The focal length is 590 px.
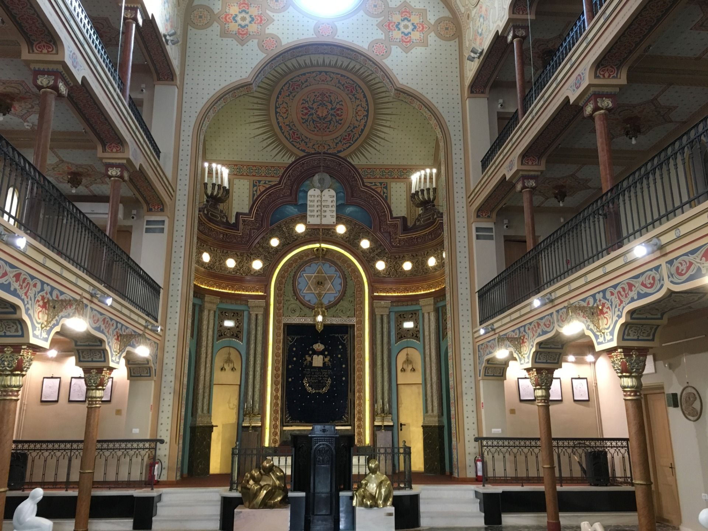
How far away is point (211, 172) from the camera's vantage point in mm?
17328

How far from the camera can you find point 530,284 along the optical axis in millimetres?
11117

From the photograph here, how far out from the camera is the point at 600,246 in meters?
8.48

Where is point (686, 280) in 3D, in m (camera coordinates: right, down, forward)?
(3.42, 0.15, 6.12)

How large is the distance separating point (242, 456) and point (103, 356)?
665 centimetres

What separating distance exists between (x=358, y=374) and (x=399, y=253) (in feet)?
12.2

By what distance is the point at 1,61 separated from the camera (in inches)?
409

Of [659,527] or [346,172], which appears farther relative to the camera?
[346,172]

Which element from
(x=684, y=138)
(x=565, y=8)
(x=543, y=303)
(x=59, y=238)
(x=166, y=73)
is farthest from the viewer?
(x=166, y=73)

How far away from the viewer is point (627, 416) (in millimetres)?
7848

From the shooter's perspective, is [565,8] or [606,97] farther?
[565,8]

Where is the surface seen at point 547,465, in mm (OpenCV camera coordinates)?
(3281, 3394, 10078)

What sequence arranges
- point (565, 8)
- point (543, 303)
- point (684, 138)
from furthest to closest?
point (565, 8) > point (543, 303) > point (684, 138)

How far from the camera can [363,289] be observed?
691 inches

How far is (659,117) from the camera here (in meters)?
11.6

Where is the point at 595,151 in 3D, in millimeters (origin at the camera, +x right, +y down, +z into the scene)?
(5082, -2411, 12508)

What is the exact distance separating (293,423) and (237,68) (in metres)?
9.63

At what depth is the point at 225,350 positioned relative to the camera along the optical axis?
1703 cm

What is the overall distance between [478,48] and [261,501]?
1131 centimetres

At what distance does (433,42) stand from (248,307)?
355 inches

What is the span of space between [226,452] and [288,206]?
23.7 feet

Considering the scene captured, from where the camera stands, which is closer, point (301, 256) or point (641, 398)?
point (641, 398)

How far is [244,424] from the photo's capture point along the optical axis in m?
16.0
